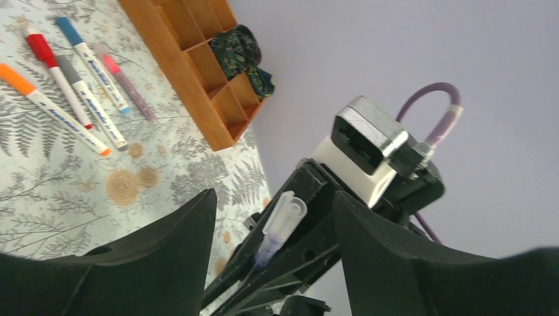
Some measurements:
Question: Which direction in the picture, left or right, would the grey pen cap @ (72,77) travel if it were pushed directly away from the gripper?
(a) right
(b) left
Answer: b

Question: To keep a napkin apart from the grey pen cap @ (72,77), which side of the photo, right or left, should it be placed on?
(a) left
(b) right
Answer: b

Question: In a left-to-right scan of the image, is the orange cap @ (26,85) met after or before the midpoint?
(a) before
(b) after
Answer: a

Question: Counting everything to the gripper's left as seen by the camera, is the orange cap @ (26,85) one of the things counted?
(a) no
(b) yes
Answer: b

